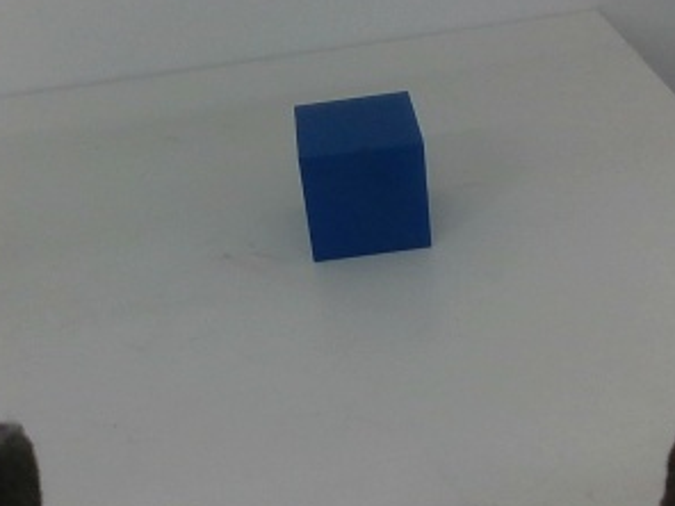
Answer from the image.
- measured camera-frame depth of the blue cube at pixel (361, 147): 41.0 cm
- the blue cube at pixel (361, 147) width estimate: 4.9 cm
